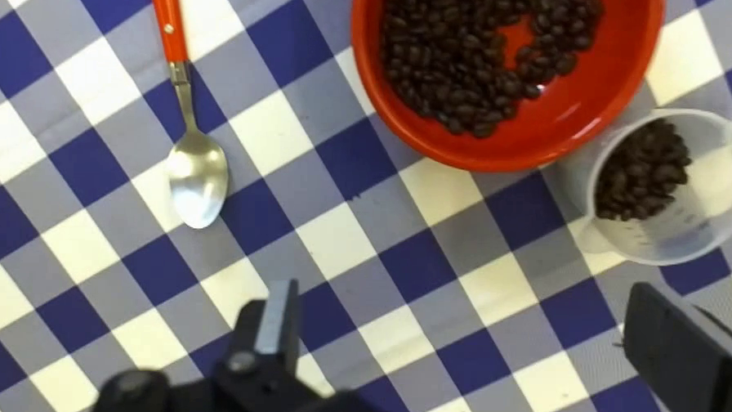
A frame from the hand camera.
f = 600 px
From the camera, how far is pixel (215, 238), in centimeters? 41.4 centimeters
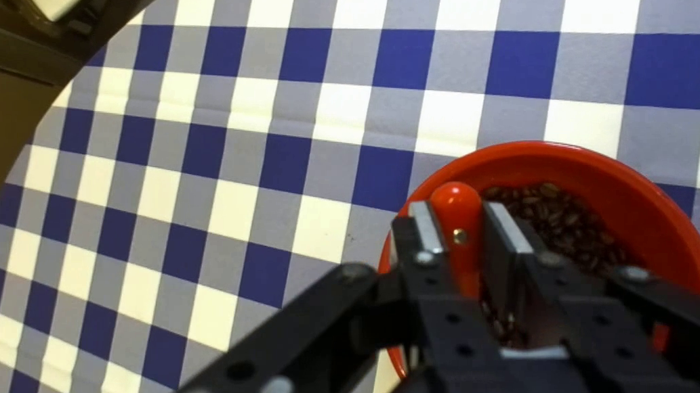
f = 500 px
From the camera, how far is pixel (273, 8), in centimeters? 39.7 centimeters
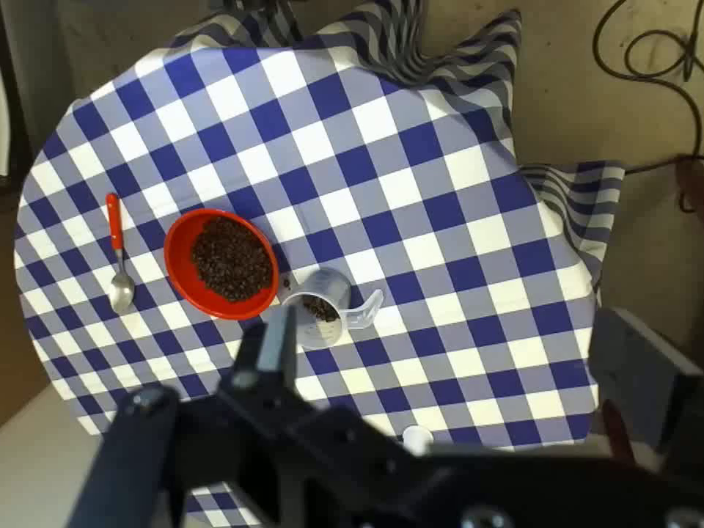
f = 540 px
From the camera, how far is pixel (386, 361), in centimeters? 76.3 centimeters
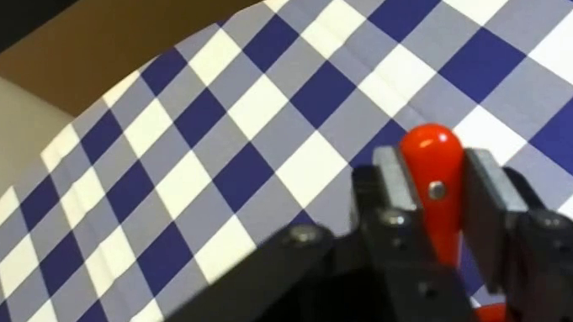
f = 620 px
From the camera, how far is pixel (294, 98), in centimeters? 46.9 centimeters
